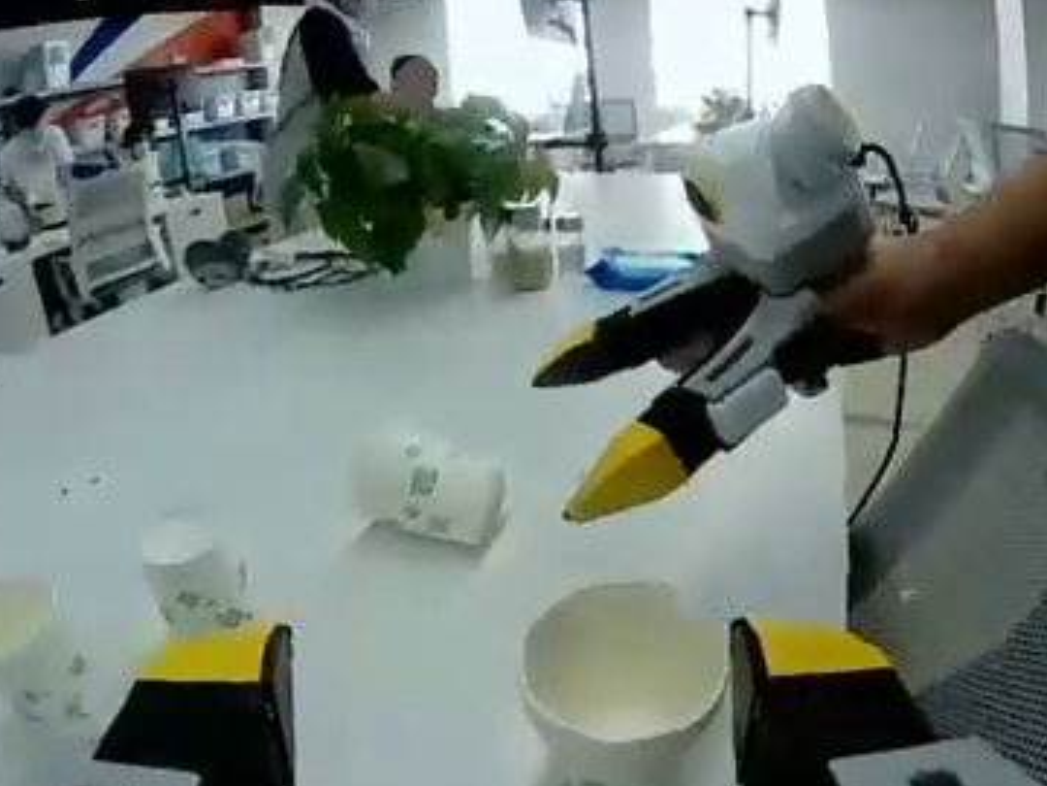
<question>If the white paper cup at 417,484 were moved to exactly where the potted plant at 391,173 is, would it look bigger in the photo?
[a] yes [b] no</question>
<answer>b</answer>
<question>In standard image coordinates, where y grows downward, which of the white paper cup at 417,484 or the potted plant at 391,173 has the smaller y value?
[a] the white paper cup [b] the potted plant</question>
<answer>b</answer>
